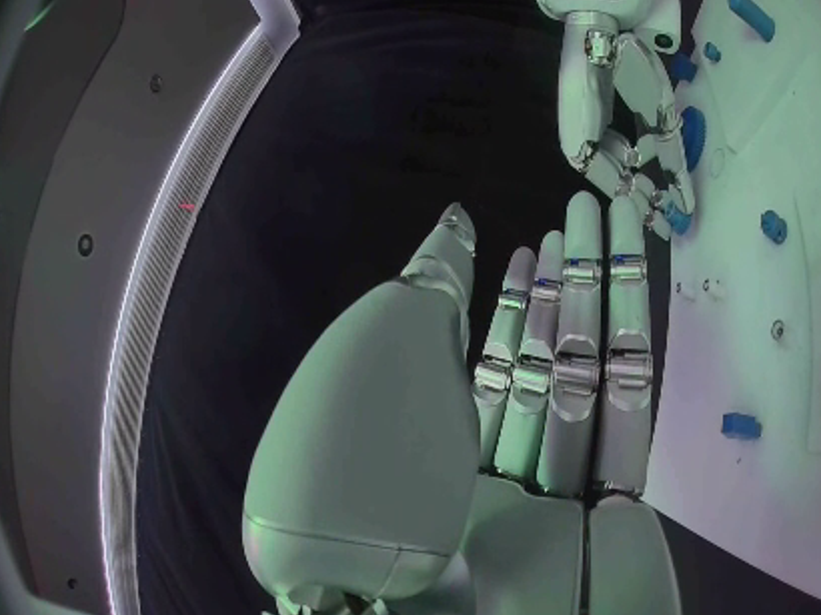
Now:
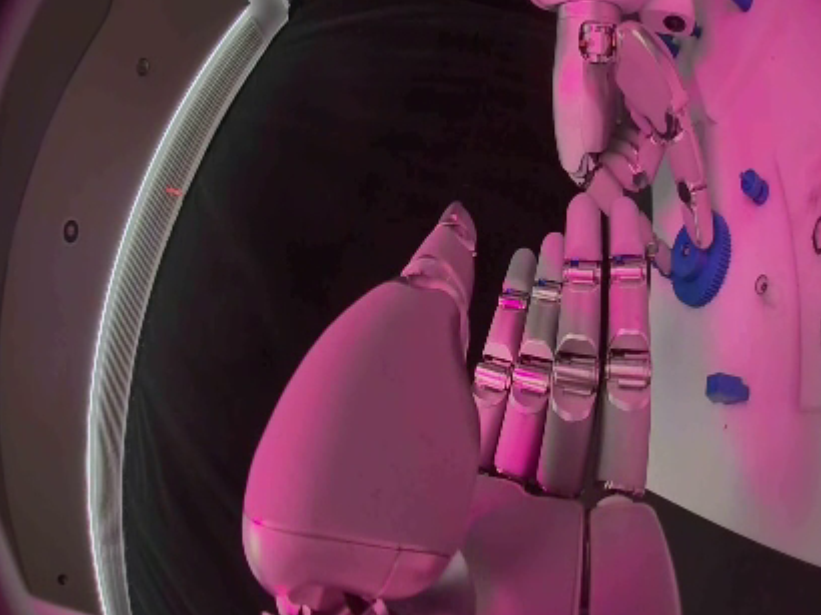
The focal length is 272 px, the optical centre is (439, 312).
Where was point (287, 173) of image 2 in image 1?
[299, 189]
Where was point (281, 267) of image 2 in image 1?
[293, 283]
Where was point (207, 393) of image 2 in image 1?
[219, 405]
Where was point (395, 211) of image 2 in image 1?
[406, 228]
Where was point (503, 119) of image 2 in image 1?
[512, 135]
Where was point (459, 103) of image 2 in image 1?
[469, 119]
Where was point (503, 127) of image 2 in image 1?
[513, 143]
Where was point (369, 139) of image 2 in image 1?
[380, 156]
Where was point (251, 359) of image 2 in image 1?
[263, 373]
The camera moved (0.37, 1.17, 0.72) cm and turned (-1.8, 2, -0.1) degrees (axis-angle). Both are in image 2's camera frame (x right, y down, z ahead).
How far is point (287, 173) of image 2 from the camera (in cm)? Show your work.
Same point in image 1: (299, 189)
Lens distortion: too large to triangulate
Estimated depth ≈ 70.0 cm
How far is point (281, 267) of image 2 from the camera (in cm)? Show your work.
Same point in image 1: (293, 283)
Lens distortion: too large to triangulate
Estimated depth ≈ 65.3 cm
